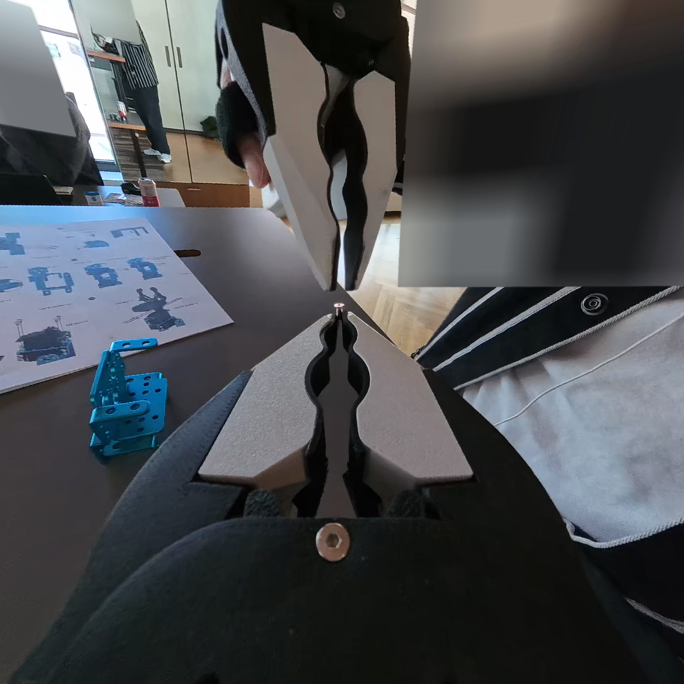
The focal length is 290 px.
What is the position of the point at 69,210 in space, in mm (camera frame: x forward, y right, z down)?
(408, -388, -187)

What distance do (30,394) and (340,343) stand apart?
23.8 cm

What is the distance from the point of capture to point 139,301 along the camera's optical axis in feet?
0.955

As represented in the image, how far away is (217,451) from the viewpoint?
70mm

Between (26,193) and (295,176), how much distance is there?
1519 millimetres

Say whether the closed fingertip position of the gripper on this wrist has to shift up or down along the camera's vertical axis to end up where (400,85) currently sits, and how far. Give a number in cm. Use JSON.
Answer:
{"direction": "up", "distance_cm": 11.2}

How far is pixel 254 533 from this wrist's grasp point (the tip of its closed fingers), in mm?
114

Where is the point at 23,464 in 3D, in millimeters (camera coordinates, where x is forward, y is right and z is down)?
(169, -187, 72)

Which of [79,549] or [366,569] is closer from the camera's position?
[366,569]

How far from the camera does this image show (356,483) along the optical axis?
194 mm

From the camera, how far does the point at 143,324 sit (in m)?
0.268

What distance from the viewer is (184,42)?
1916 mm

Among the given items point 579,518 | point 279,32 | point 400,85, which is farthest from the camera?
point 579,518

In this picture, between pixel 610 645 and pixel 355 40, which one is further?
pixel 355 40

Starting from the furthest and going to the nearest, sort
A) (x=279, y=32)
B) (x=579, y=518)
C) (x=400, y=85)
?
(x=579, y=518) > (x=400, y=85) > (x=279, y=32)

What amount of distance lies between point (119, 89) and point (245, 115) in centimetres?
335.1

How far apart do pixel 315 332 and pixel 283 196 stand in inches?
2.47

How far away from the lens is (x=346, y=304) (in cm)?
35.4

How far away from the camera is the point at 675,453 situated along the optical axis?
14.3cm

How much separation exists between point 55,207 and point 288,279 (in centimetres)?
35.3

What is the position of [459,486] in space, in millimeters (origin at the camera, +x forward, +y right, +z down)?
(63, 26, 32)

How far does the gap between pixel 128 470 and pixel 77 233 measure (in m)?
0.354

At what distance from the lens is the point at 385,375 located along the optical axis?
93 millimetres

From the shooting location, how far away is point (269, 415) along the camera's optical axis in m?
0.080

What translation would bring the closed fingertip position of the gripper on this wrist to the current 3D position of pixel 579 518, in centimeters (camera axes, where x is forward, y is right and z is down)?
(1.9, 14.3, 12.0)

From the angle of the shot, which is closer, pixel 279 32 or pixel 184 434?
pixel 184 434

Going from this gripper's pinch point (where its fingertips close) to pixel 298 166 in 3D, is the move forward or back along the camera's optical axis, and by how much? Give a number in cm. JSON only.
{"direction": "back", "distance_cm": 3.4}
